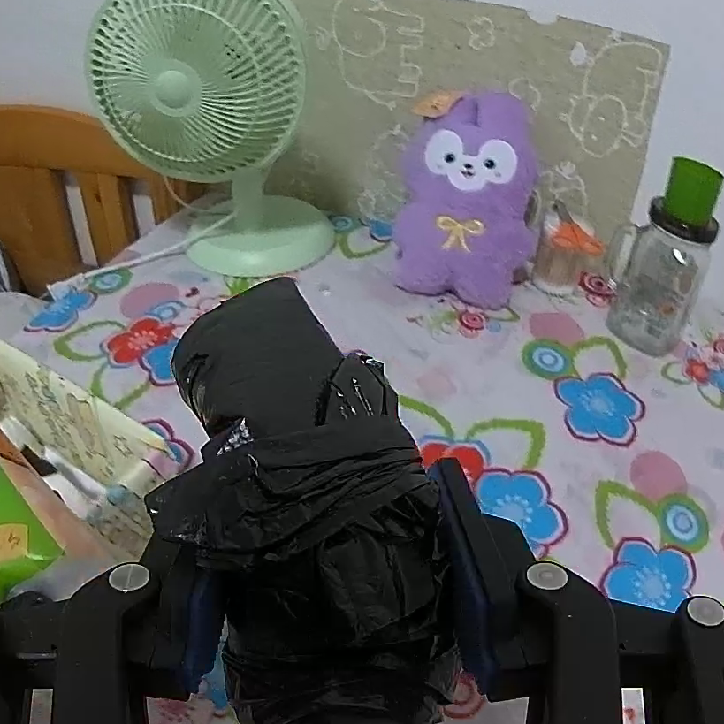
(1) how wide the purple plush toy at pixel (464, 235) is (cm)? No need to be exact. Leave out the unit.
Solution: 12
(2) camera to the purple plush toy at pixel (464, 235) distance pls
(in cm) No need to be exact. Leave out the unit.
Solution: 50
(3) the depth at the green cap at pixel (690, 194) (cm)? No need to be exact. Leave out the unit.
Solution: 39
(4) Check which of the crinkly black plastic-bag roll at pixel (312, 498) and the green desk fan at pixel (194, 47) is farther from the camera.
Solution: green desk fan
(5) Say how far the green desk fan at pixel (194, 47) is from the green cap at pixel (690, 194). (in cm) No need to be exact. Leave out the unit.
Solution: 44
